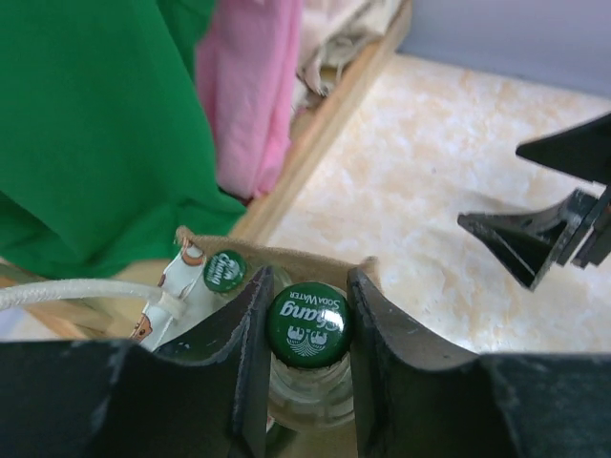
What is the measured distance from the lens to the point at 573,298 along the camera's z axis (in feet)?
1.12

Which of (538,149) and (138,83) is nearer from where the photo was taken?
(138,83)

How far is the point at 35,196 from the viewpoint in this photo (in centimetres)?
28.3

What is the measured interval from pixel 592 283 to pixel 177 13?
401 mm

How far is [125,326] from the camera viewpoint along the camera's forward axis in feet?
1.25

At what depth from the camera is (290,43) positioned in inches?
10.52

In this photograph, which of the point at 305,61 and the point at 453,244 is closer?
the point at 453,244

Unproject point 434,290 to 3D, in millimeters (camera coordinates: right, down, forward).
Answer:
(121, 59, 362)

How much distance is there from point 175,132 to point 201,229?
145 mm

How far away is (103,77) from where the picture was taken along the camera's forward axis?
21.7cm

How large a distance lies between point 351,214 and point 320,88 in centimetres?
16.5

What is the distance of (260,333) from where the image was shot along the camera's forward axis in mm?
84

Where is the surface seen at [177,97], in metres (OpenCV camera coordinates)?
(-0.081, -0.080, 0.225)

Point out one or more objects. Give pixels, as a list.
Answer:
- white handle (87, 290)
- clear glass soda water bottle (308, 324)

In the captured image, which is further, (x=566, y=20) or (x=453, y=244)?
(x=566, y=20)

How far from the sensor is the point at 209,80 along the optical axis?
30.8cm

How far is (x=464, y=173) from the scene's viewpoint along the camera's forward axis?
41.5 cm

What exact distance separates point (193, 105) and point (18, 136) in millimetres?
115
